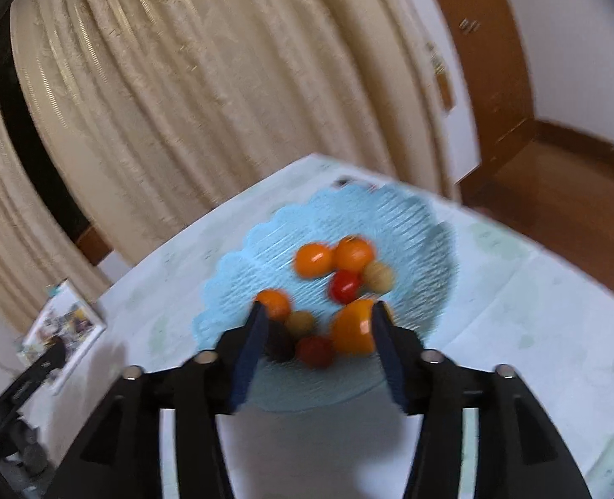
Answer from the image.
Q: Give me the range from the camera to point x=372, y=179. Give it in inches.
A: 14.2 inches
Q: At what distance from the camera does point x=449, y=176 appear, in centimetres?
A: 87.0 centimetres
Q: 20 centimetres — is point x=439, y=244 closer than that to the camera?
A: yes
